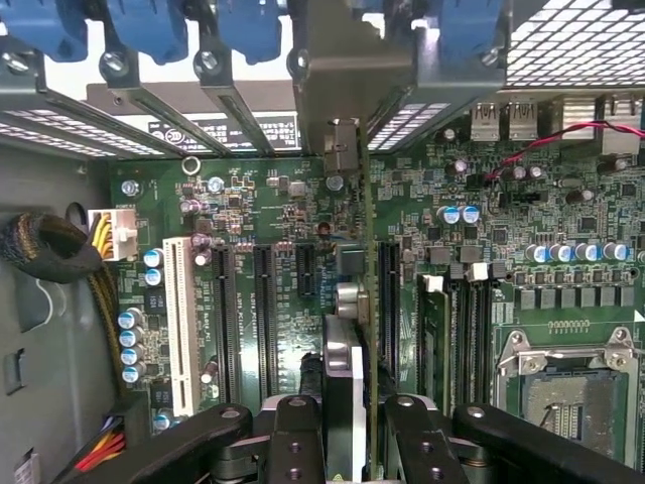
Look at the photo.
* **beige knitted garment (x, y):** beige knitted garment not visible
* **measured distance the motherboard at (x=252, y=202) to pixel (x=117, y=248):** 64 millimeters
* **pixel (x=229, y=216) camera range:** 195 millimeters
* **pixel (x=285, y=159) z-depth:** 194 millimeters
